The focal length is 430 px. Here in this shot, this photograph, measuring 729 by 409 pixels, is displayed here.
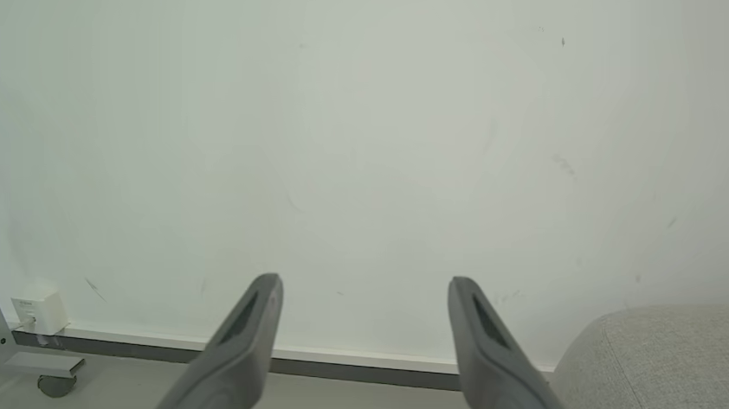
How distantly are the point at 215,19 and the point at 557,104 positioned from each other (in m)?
0.50

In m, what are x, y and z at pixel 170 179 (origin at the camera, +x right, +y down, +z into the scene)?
(-0.343, -0.043, 0.759)

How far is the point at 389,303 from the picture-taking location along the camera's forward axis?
744 millimetres

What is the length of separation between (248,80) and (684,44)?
59.2cm

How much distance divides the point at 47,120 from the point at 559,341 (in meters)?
0.99

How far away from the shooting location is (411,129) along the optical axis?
645 mm

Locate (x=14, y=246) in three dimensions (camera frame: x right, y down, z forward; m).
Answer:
(-0.753, 0.089, 0.894)

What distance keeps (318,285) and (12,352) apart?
652 millimetres

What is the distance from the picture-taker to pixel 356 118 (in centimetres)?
65.7

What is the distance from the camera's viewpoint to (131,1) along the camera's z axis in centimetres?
67.9

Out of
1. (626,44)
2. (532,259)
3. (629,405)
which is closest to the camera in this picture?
(629,405)

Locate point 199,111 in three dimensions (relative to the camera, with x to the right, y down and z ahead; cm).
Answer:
(-26.7, -14.9, 70.8)

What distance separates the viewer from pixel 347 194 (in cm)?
69.8

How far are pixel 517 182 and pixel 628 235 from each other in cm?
18.5

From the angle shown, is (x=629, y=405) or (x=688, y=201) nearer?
(x=629, y=405)

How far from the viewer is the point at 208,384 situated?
0.07 meters

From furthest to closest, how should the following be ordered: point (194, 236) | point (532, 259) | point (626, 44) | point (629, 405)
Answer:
point (194, 236) → point (532, 259) → point (626, 44) → point (629, 405)

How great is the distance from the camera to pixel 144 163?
76.2cm

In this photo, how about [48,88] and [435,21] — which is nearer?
[435,21]

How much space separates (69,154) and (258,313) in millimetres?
876

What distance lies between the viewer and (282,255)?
0.76m

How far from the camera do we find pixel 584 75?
22.59 inches

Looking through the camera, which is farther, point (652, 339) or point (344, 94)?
point (344, 94)
